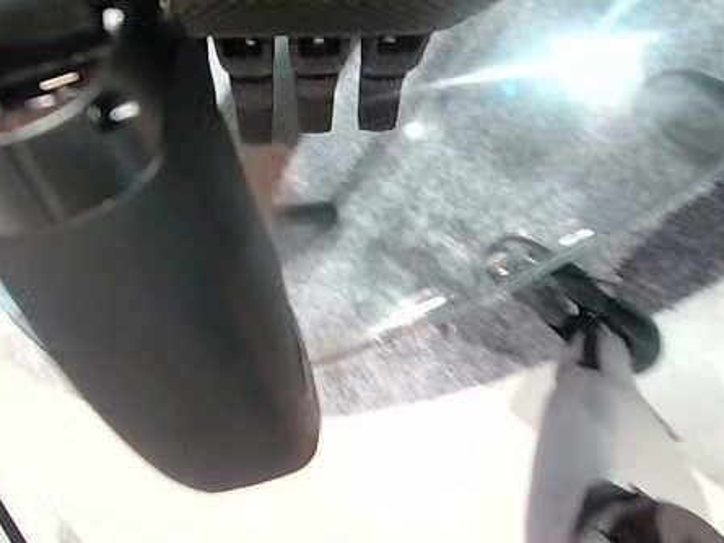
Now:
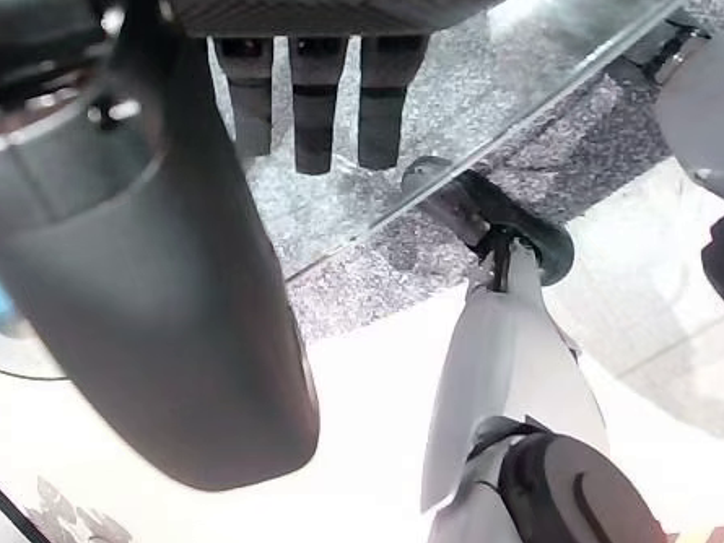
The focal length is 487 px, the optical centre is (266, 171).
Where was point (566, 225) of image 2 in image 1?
[656, 317]
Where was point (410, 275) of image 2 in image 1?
[484, 352]
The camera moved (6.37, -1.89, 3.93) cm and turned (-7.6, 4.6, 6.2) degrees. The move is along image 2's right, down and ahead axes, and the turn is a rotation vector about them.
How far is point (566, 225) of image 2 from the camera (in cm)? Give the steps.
Same point in image 1: (656, 317)
Lens distortion: small
Without the rotation = (656, 317) rotated by (7.6, -4.6, -6.2) degrees = (596, 206)
Parallax in x = 596 - 566 = 30 px
Pixels from centre = 596 - 266 = 330 px
Depth = (focal length · move right - pixels from centre · move ahead) / parallax = (487 · 6.37 - 330 · 3.93) / 30 = (3102.19 - 1296.9) / 30 = 1805.29 / 30 = 60.2 cm
